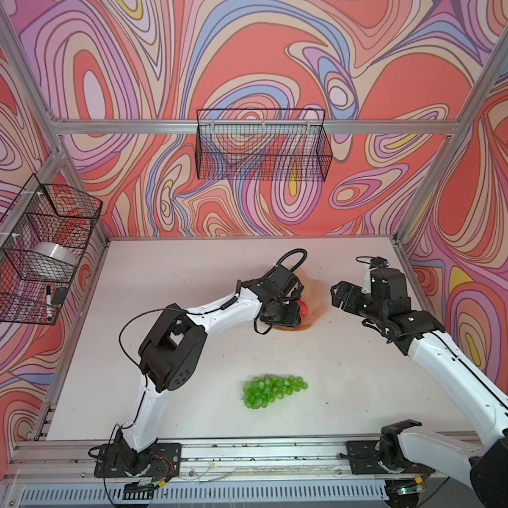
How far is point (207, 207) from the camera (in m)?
1.172
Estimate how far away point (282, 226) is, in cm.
125.2
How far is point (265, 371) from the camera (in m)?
0.898
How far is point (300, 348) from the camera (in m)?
0.943
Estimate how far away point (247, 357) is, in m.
0.920
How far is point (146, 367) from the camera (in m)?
0.555
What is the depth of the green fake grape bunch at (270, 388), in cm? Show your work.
Actual size ≈ 15.7 cm
Endpoints: (243, 400), (296, 375)
Size in pixels = √((296 − 243)² + (400 − 375)²) = 59 px
Focal length ≈ 310 px
Distance from the camera = focal length × actual size ÷ size in pixels = 310 × 15.7 ÷ 59 = 82.5 cm
